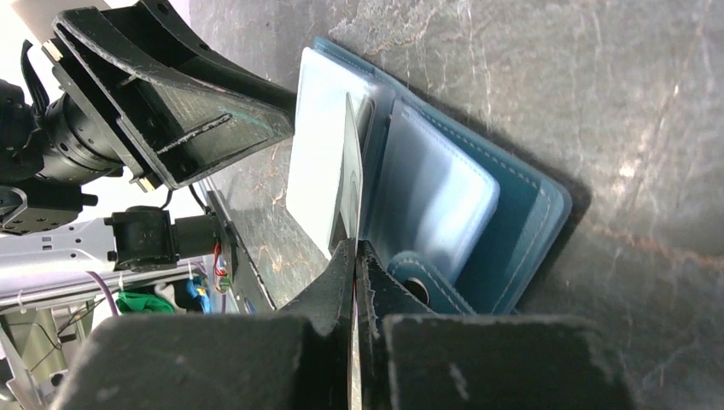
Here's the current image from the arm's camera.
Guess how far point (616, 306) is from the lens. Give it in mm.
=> 85 millimeters
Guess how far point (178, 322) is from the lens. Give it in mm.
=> 33 millimeters
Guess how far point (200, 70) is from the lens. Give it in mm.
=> 224 millimeters
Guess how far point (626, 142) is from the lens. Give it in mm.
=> 79 millimeters
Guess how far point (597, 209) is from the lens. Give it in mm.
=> 86 millimeters
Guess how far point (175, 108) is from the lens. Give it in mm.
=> 203 millimeters
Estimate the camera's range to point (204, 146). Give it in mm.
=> 213 millimeters
